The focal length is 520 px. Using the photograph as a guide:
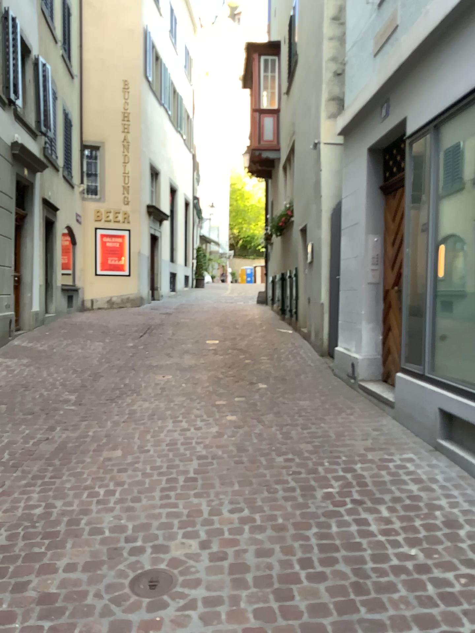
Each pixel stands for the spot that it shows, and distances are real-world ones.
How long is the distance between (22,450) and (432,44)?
4.11 metres

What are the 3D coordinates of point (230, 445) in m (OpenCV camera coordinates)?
(-0.05, 0.97, 3.75)

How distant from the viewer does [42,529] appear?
2627 millimetres

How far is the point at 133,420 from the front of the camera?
4.35 m

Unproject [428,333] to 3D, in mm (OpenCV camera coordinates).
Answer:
(1409, 179, 3854)

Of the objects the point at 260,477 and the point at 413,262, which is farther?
the point at 413,262

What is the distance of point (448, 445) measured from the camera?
3.49m

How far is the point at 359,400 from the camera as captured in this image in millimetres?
4902

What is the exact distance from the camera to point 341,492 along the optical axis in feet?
9.64

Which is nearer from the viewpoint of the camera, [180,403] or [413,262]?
[413,262]

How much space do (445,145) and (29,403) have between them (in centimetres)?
405

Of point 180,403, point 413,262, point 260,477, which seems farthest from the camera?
point 180,403

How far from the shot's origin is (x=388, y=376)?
15.9ft

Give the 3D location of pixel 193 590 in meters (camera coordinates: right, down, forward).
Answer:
(-0.18, 1.14, 2.12)

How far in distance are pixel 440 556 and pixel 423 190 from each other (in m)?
2.58

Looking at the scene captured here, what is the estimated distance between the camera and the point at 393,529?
8.28ft

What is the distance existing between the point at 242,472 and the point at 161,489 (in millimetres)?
528

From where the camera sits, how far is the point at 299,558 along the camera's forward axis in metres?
2.31

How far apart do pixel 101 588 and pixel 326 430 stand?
226 centimetres

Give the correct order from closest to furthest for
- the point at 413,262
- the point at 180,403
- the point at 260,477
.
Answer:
1. the point at 260,477
2. the point at 413,262
3. the point at 180,403

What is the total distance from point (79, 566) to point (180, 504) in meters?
0.68

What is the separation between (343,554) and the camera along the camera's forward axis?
7.66 feet
